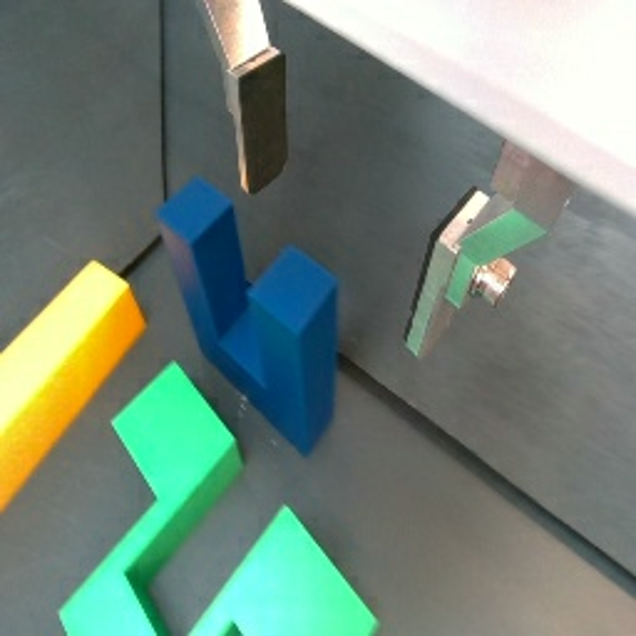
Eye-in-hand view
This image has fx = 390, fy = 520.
Q: How far off is the orange-yellow bar located at (65, 366) from whoever took this picture?
A: 24.2 centimetres
Q: How far off is the green block located at (180, 485) from whoever took this picture?
A: 20.8 centimetres
Q: How far off is point (460, 185) from whoever took this picture?
A: 23.6 centimetres
Q: How far off is point (95, 604) from whoever took this picture?
A: 18.1 centimetres
Q: How far off is point (170, 321) from whoever took this picture?
A: 29.9 centimetres
Q: How far off is point (595, 291) from whoever took this picture?
A: 20.8 centimetres
Q: Which is further into the scene, point (470, 319) or point (187, 354)?
A: point (187, 354)
Q: Tell me the distance between the camera and point (339, 162).
A: 27.0 centimetres
